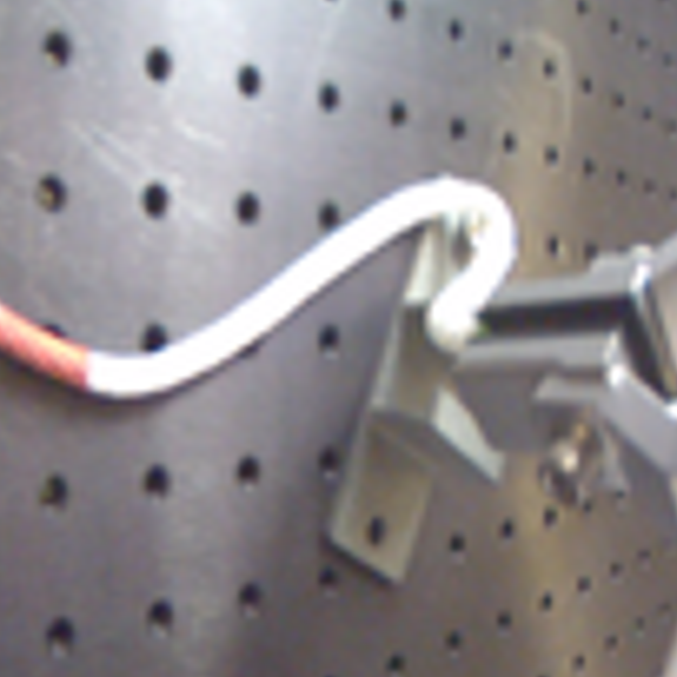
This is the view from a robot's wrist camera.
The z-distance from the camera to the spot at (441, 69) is 214 mm.
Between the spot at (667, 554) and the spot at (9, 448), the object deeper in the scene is the spot at (667, 554).
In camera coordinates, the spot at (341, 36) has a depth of 191 mm.
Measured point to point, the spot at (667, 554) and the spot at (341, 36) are 246 mm apart.
